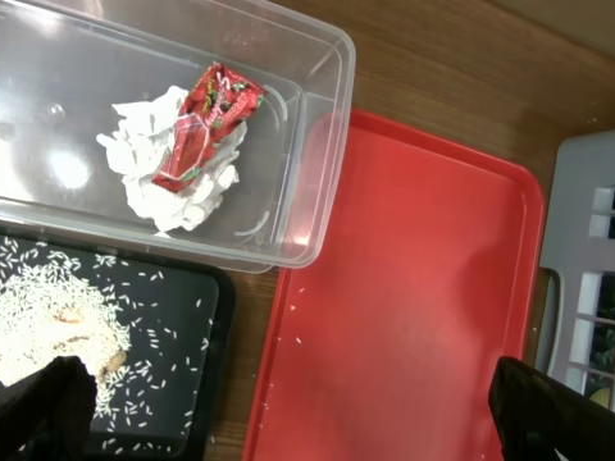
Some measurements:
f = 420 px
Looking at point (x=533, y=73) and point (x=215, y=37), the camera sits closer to point (x=215, y=37).
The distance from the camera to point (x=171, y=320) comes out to fourteen inches.
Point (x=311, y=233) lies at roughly twelve inches from the camera.
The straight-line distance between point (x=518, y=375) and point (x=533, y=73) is twenty-one inches.
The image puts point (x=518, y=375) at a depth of three inches.
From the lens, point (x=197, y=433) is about fourteen inches away.
